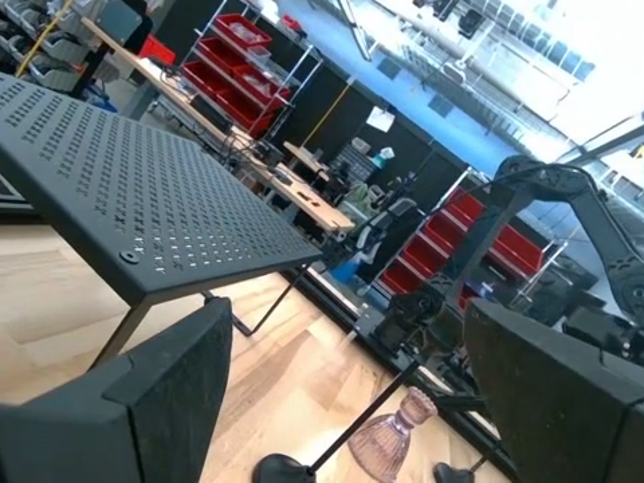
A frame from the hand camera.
**Question:** distance camera the spot at pixel (83, 167)
Tell me briefly.
**Answer:** Approximately 0.262 meters.

**Question:** How far is the spot at pixel (16, 128) from me, looking through this camera? Tell me briefly.
**Answer:** Close to 0.245 meters.

**Question:** Is the black perforated metal rack near (110, 188) in excess of 0.1 meters from the lens?
**Answer:** Yes.

**Question:** is the spot at pixel (116, 348) nearer to camera compared to the spot at pixel (240, 349)
**Answer:** Yes.

**Question:** Could you estimate how far the spot at pixel (628, 30) is from the camera? Tell me briefly.
**Answer:** That's 3.114 meters.

**Question:** How much more distant than the spot at pixel (376, 232) is the spot at pixel (330, 85)? Tell me briefly.
**Answer:** 1.006 meters.

**Question:** Let me check the distance from the spot at pixel (330, 85) to the black perforated metal rack near (110, 188). Tell me briefly.
**Answer:** That's roughly 4.698 meters.

**Question:** If you measured straight from the spot at pixel (116, 348) to the spot at pixel (628, 30) with a ruler, what would you get? Tell me briefly.
**Answer:** The distance is about 4.002 meters.

